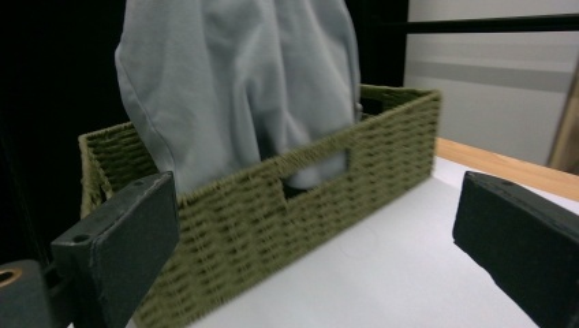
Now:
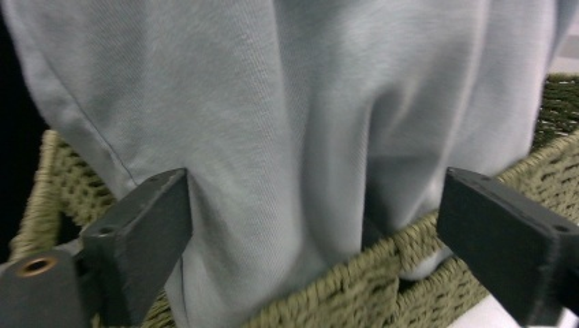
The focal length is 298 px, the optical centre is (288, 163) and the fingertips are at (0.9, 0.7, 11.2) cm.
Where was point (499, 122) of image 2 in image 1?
[319, 98]
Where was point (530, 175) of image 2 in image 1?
[353, 134]
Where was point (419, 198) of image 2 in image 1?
[284, 131]
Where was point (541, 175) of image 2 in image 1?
[362, 135]
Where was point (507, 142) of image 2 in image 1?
[331, 110]
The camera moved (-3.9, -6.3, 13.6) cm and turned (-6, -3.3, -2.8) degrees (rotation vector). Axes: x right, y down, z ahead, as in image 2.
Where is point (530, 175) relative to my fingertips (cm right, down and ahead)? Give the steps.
Match in image 1: (353, 134)
Lens distortion: small
Without the rotation = (353, 134) rotated by (6, 3.3, 2.8) degrees = (375, 105)
Shift in x = 375 − 530 = -155 px
Pixels from centre = 375 − 288 = 87 px
Depth = (focal length × move right − pixels from centre × move ahead) / shift = (298 × (-3.9) − 87 × 13.6) / (-155) = (-1162.2 − 1183.2) / (-155) = -2345.4 / (-155) = 15.1 cm
Right of the camera = (x − centre x) × depth / focal length = (530 − 288) × 15.1 / 298 = 12.3 cm
Down from the camera = (y − centre y) × depth / focal length = (175 − 163) × 15.1 / 298 = 0.6 cm
Offset = (right, down, depth) − fingertips = (12.3, 0.6, 15.1) − (0.9, 0.7, 11.2) = (11.4, -0.1, 3.9) cm
If I closed now, would that point be between the fingertips? no
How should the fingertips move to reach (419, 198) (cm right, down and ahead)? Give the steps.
Match in image 1: (284, 131)
Lens distortion: small
Without the rotation = (284, 131) rotated by (6, 3.3, 2.8) degrees = (304, 99)
Shift in x = 304 − 419 = -115 px
Pixels from centre = 304 − 288 = 16 px
Depth = (focal length × move right − pixels from centre × move ahead) / shift = (298 × (-3.9) − 16 × 13.6) / (-115) = (-1162.2 − 217.6) / (-115) = -1379.8 / (-115) = 12.0 cm
Right of the camera = (x − centre x) × depth / focal length = (419 − 288) × 12.0 / 298 = 5.3 cm
Down from the camera = (y − centre y) × depth / focal length = (198 − 163) × 12.0 / 298 = 1.4 cm
Offset = (right, down, depth) − fingertips = (5.3, 1.4, 12.0) − (0.9, 0.7, 11.2) = (4.4, 0.7, 0.8) cm
If I closed now, would that point be between the fingertips? maybe
